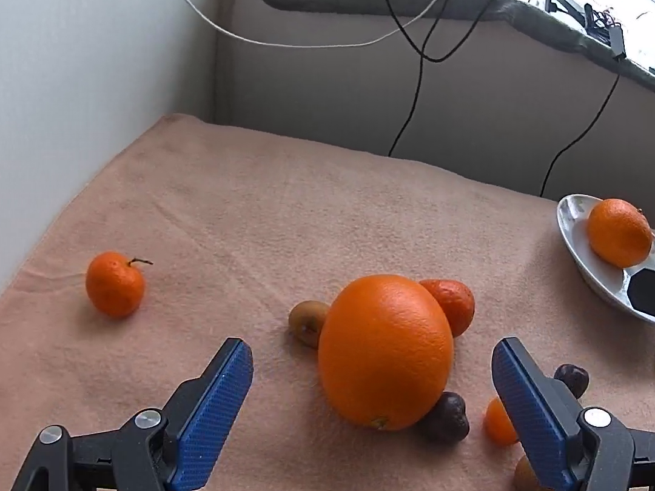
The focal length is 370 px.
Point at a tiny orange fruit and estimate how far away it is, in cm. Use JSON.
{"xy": [620, 235], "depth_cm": 28.9}
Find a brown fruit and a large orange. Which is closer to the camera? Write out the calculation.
Brown fruit: pixel (307, 320), depth ≈ 19.3 cm
Large orange: pixel (384, 339), depth ≈ 14.8 cm
Comparison: 14.8 < 19.3
Answer: large orange
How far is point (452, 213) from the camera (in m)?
0.318
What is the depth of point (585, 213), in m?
0.342
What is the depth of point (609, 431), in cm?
6.2
